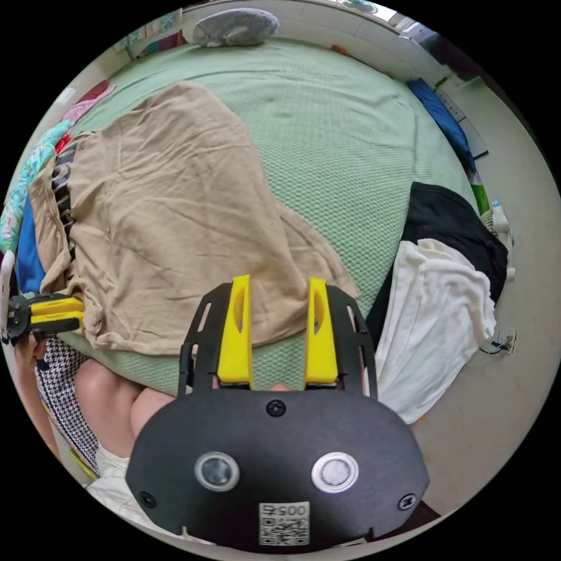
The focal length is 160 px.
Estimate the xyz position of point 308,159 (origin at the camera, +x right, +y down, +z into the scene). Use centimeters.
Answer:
(3.8, -16.9, 18.4)

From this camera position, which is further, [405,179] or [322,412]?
[405,179]

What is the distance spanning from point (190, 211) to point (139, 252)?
0.087m

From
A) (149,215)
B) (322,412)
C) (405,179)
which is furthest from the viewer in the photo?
(405,179)

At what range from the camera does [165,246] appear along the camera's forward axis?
0.162 meters

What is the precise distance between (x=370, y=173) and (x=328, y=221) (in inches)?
4.77

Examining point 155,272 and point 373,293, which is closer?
point 155,272

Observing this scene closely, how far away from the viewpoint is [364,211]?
191mm

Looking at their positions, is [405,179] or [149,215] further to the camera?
[405,179]

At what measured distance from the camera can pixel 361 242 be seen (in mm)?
191

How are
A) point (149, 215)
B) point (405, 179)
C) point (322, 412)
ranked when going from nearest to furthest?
point (322, 412) → point (149, 215) → point (405, 179)

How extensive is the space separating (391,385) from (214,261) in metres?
0.260

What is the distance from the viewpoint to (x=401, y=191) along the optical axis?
0.202 m

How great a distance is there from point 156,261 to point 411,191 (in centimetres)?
38.5

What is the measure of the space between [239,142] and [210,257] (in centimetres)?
16.7

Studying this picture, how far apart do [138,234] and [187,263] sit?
0.284ft

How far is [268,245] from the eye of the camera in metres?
0.166

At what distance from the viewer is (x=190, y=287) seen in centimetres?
16.7

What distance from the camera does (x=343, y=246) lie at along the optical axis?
0.618ft

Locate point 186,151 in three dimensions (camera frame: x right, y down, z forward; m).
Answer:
(-0.135, -0.187, 0.164)

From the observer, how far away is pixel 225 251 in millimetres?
174

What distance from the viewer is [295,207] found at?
0.595ft

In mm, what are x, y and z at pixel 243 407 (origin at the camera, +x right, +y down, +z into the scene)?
(-12, 41, 44)
